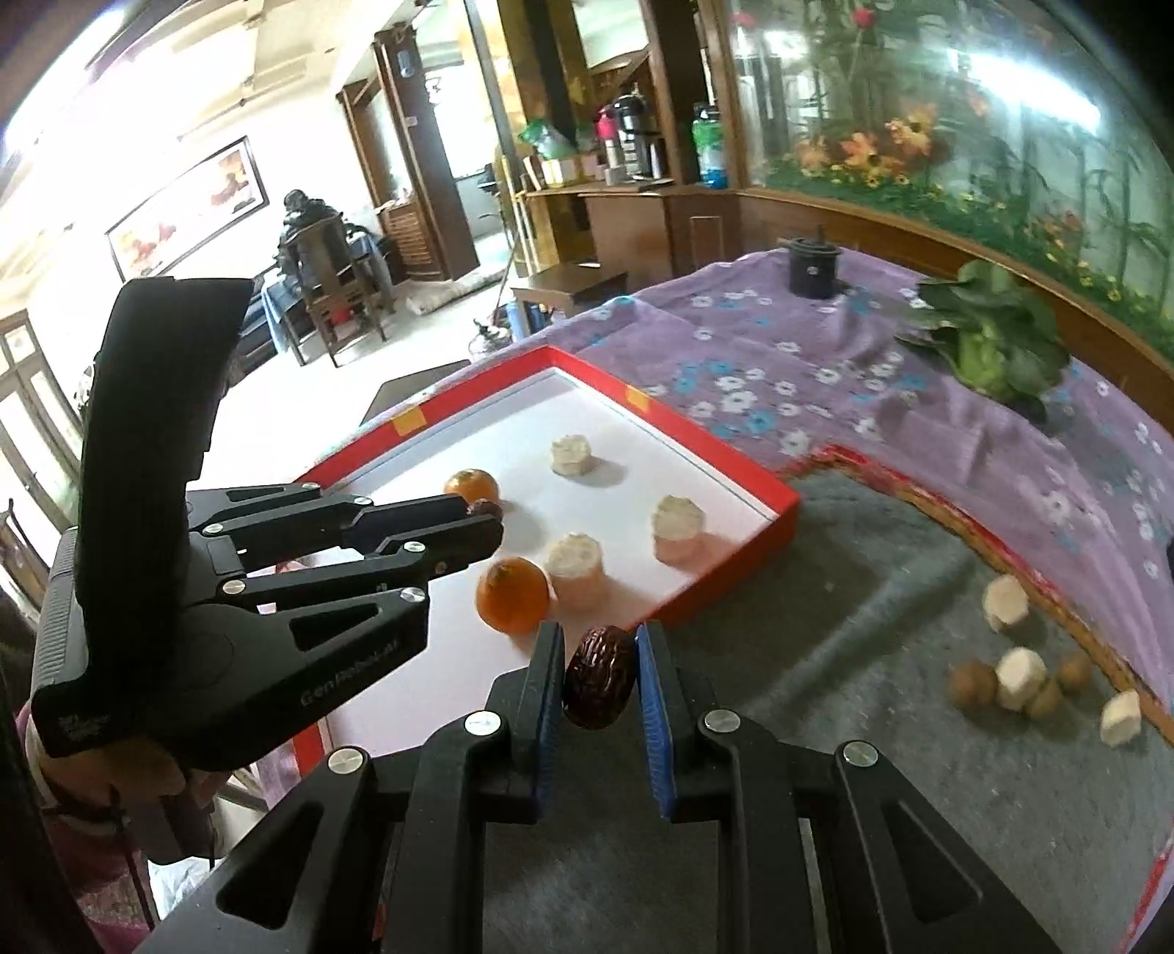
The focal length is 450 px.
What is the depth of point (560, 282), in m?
1.38
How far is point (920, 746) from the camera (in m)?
0.14
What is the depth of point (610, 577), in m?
0.22
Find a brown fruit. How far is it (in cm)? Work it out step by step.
Pixel: (601, 674)
Opposite edges: (570, 664), (631, 691)
Apparent size = √((631 − 570)² + (691 − 664)²) = 67 px
Actual size ≈ 1.7 cm
Distance from the camera = focal length × actual size ÷ apparent size = 450 × 1.7 ÷ 67 = 11.4 cm
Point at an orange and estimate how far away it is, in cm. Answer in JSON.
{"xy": [475, 485], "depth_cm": 24.6}
